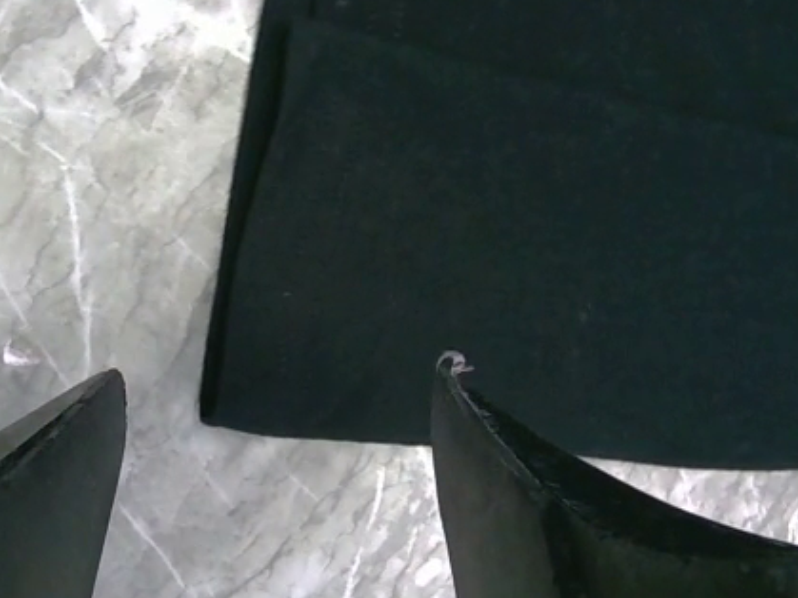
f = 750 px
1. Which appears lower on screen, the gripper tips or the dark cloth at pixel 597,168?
the gripper tips
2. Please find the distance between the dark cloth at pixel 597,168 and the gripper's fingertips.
0.109 meters
